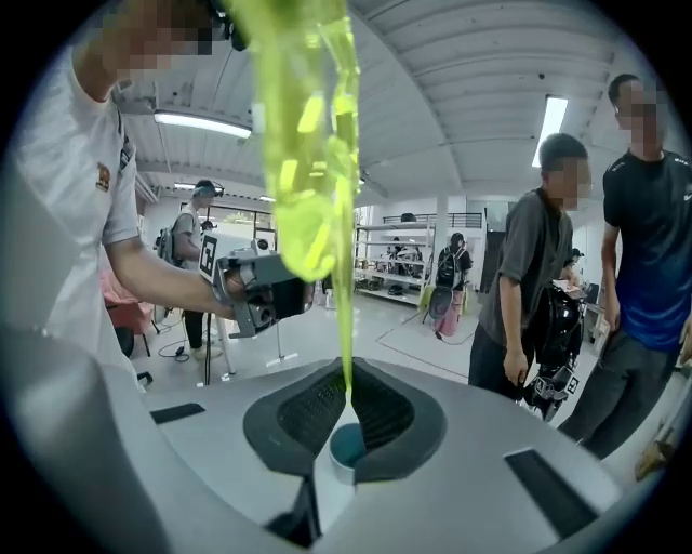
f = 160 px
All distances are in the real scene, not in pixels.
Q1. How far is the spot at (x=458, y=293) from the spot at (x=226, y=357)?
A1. 2.92 m

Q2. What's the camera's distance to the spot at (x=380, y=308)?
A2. 3.38 m

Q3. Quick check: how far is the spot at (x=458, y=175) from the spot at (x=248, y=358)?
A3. 4.28 m

